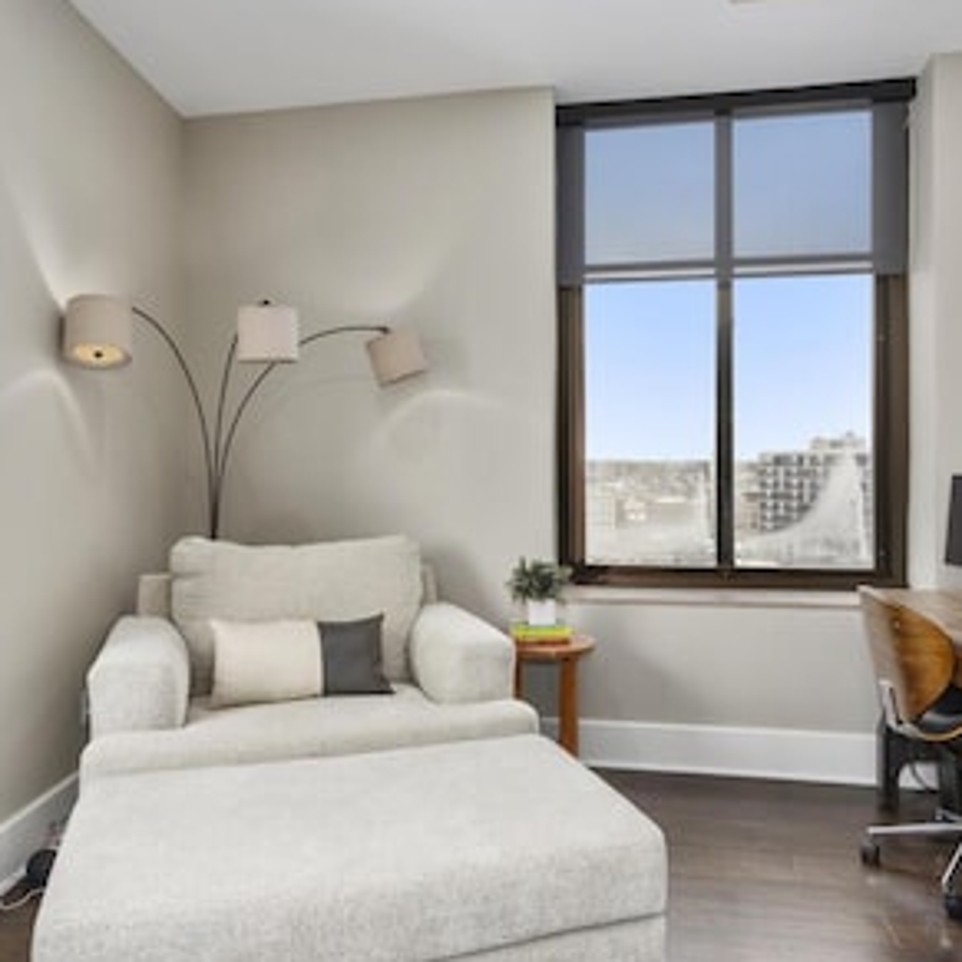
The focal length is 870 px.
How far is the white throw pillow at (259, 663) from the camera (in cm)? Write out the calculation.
Edges: (212, 664), (322, 664)
Physical size ~ 34.0 cm
Size in pixels = 322 - 212 = 110 px
Distance from the camera = focal length * physical size / size in pixels = 870 * 34.0 / 110 = 268.9 cm
